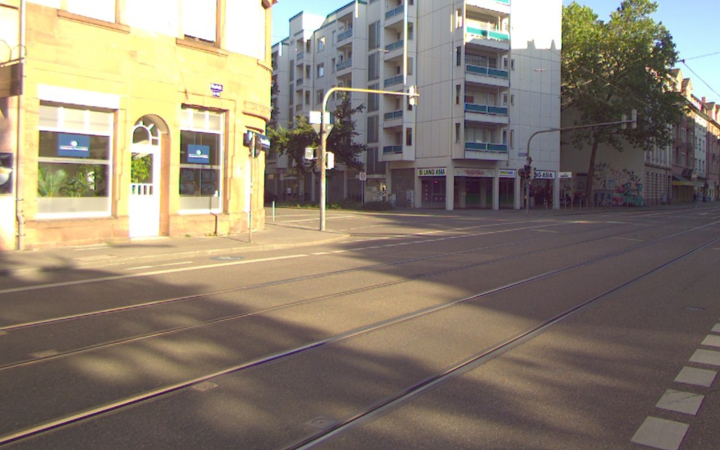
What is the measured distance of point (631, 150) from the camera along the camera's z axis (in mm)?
59372

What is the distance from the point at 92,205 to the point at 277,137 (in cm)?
3853

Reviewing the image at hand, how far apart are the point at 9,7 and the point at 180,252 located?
19.8 ft

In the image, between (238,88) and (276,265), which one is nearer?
(276,265)

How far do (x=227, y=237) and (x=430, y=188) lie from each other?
35.0 metres

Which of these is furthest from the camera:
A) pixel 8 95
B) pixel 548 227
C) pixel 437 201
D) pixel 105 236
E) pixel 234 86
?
pixel 437 201

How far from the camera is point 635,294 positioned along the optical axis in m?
8.03

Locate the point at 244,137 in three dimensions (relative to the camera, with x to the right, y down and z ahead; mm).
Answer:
(-3487, -2577, 17986)

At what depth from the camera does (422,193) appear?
48.3 m

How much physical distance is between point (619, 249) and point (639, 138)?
44.5 metres

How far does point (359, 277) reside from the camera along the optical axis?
965 cm

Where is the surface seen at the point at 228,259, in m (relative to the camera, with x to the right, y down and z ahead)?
(-2.50, 0.63, 11.55)

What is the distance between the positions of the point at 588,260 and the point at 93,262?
9.48 meters

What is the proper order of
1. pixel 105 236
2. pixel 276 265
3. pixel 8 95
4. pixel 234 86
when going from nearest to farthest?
pixel 276 265 → pixel 8 95 → pixel 105 236 → pixel 234 86

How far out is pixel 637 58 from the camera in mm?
50025

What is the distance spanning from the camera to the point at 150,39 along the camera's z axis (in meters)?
15.0

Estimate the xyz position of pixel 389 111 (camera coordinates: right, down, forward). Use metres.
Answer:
(2.49, -9.08, 48.46)

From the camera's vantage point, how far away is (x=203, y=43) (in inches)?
637

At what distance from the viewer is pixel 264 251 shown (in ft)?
42.1

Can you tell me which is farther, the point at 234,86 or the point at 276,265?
the point at 234,86

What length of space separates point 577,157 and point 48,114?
5835cm

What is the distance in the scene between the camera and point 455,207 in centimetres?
4064

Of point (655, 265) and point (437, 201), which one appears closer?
point (655, 265)
